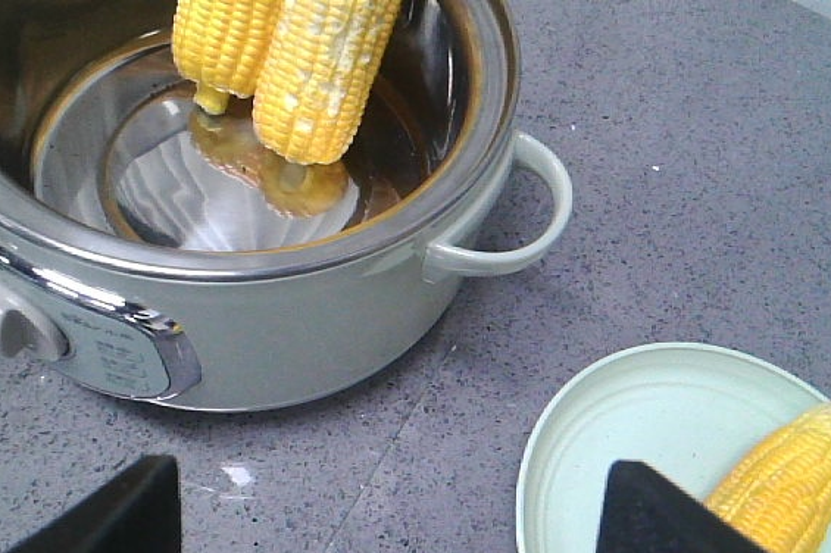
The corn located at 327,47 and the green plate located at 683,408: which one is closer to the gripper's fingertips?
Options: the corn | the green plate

the corn

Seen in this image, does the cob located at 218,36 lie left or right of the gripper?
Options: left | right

left

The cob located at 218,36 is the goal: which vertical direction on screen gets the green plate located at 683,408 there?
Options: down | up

up

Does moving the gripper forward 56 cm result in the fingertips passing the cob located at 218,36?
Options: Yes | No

Yes

